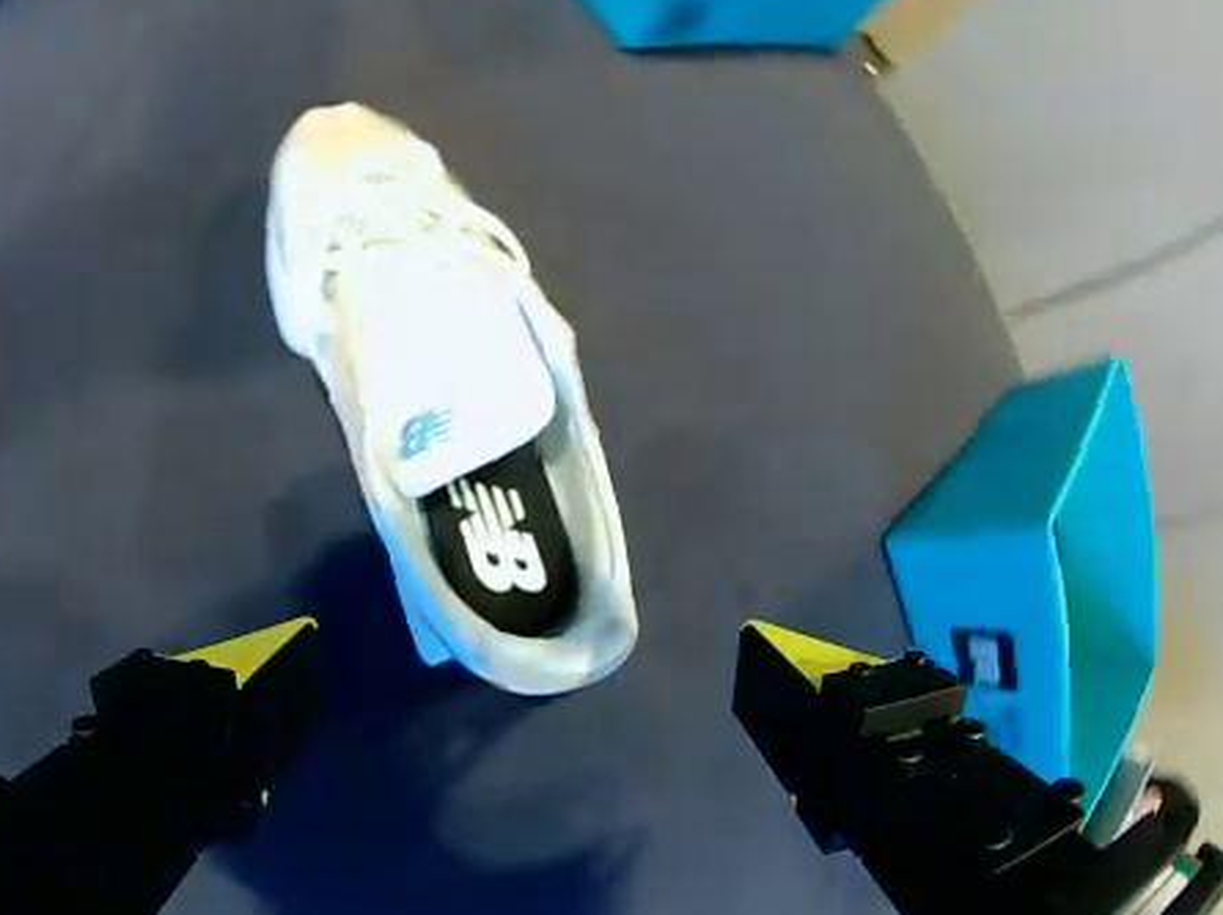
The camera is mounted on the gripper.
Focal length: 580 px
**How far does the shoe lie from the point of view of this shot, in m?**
Roughly 0.193 metres

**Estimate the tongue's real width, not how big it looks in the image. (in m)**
Roughly 0.062 metres

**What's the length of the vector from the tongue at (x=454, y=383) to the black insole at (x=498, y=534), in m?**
Roughly 0.086 metres

